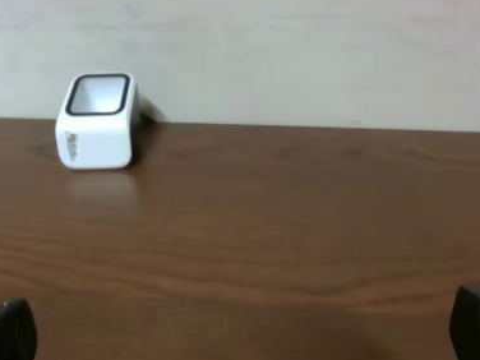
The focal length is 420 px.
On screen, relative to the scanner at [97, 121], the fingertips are lower.
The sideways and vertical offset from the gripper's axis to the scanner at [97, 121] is 16 centimeters to the left and 7 centimeters down.
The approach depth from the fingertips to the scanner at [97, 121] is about 38 centimeters.
